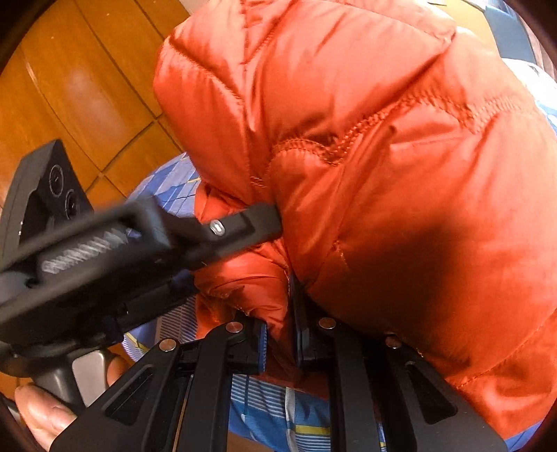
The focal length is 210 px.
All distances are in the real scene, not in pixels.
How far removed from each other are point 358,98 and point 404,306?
0.254 ft

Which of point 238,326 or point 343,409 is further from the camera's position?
point 238,326

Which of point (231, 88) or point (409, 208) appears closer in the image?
point (409, 208)

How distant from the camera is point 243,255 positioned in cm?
9.8

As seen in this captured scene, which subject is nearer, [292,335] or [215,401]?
[215,401]

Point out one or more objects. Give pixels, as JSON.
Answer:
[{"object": "polished wooden floor", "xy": [86, 87]}]

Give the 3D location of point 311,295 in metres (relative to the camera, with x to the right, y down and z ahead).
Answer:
(0.015, 0.029, 0.097)

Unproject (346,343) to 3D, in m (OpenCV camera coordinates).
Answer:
(0.026, 0.042, 0.071)

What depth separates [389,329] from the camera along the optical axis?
0.243 ft

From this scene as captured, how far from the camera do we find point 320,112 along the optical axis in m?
0.071

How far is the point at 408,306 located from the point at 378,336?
2.2cm

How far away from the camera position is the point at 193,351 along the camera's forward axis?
2.89 inches

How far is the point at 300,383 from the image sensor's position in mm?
87

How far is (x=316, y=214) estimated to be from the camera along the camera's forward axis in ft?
0.276

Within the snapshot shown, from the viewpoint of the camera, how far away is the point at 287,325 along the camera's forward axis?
92mm

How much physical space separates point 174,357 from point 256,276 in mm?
51

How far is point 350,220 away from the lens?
0.075 meters
